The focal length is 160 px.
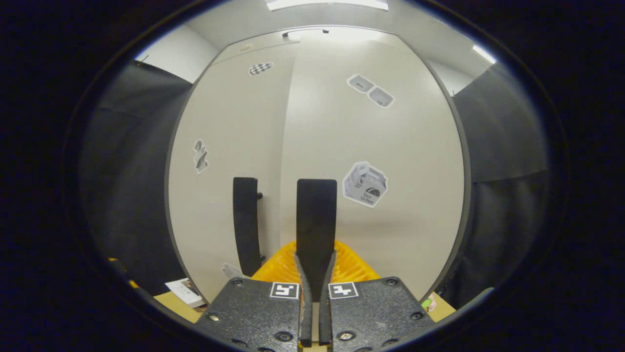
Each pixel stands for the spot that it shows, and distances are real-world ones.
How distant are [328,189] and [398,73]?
0.230 meters

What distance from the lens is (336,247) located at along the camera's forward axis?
122mm

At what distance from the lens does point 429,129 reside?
0.151 metres

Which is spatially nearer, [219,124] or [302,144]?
[302,144]

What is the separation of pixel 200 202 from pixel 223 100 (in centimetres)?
20.2

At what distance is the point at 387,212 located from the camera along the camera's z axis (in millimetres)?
151

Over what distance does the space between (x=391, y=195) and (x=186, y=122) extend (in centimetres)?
37.9

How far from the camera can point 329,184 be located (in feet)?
0.386

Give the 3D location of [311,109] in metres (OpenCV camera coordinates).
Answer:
(-0.003, -0.091, 0.163)

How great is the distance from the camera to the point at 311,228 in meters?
0.116

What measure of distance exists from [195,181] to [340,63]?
0.308 m

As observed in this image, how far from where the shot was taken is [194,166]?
0.207 metres

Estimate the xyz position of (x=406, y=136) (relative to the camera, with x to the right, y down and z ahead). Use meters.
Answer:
(0.108, -0.057, 0.153)

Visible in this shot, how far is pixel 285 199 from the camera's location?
163 millimetres

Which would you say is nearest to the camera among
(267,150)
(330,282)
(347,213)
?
(330,282)

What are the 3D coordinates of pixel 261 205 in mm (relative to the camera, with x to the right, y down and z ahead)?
(-66, 37, 191)

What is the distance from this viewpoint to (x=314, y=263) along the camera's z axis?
0.114 meters

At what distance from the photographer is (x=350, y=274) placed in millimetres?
79

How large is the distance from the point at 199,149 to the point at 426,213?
0.347 meters

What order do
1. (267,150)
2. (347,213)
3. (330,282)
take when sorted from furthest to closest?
(267,150) → (347,213) → (330,282)

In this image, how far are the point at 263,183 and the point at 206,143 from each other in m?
0.135
